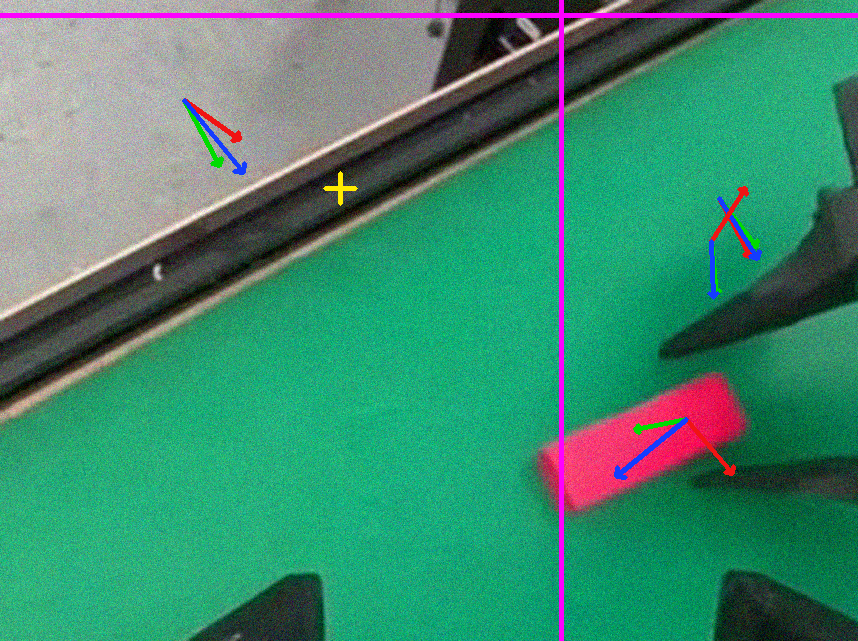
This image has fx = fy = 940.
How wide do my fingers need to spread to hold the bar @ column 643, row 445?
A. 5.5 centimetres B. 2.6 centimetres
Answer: B
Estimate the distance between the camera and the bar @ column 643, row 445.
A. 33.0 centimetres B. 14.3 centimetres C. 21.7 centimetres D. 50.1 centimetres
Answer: A
